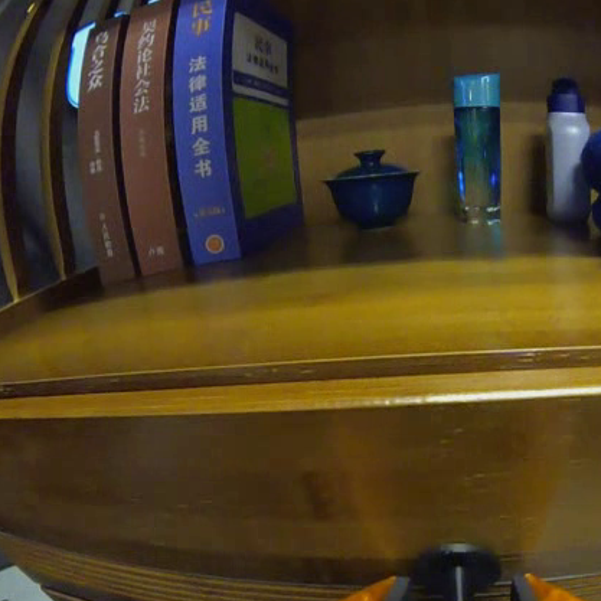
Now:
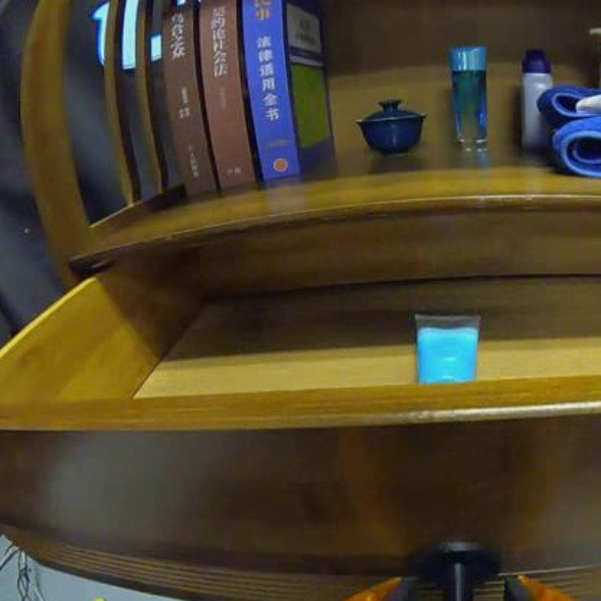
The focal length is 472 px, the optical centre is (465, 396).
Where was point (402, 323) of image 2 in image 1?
hidden
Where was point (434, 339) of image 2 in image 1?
hidden
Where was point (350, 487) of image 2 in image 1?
moved
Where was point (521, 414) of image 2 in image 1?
moved
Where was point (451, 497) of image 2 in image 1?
moved
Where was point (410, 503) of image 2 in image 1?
moved
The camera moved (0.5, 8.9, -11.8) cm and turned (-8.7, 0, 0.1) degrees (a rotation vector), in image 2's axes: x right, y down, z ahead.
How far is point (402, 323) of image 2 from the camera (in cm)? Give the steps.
Same point in image 1: hidden, so can't triangulate
Depth ≈ 34.6 cm
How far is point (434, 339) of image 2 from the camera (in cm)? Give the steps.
Same point in image 1: hidden, so can't triangulate
Depth ≈ 27.0 cm
